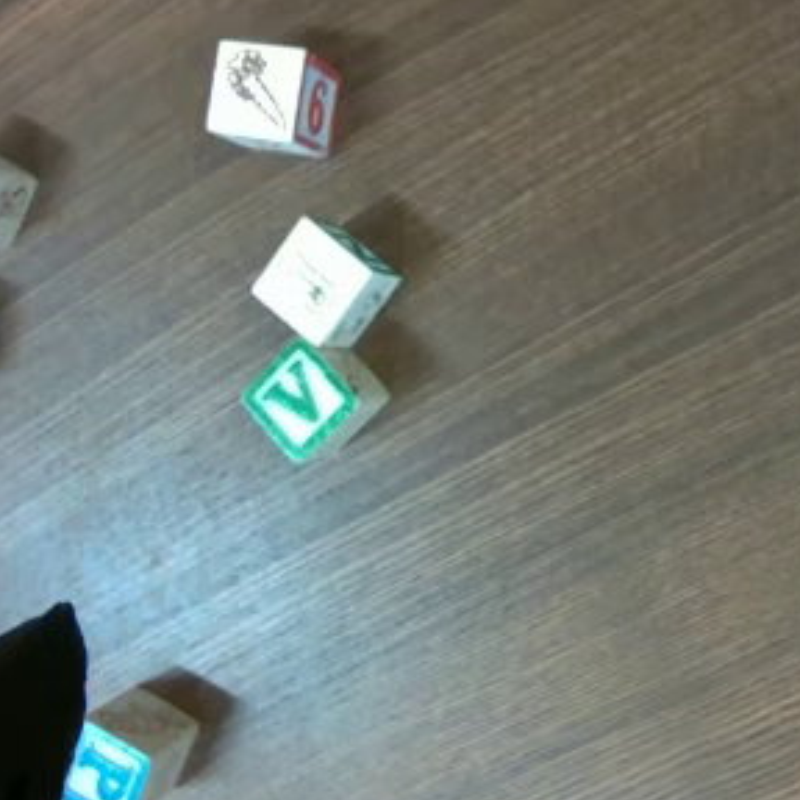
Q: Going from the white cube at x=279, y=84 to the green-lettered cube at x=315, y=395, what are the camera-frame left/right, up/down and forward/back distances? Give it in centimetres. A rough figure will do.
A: Right 1 cm / down 10 cm / back 0 cm
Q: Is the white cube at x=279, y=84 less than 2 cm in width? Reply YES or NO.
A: NO
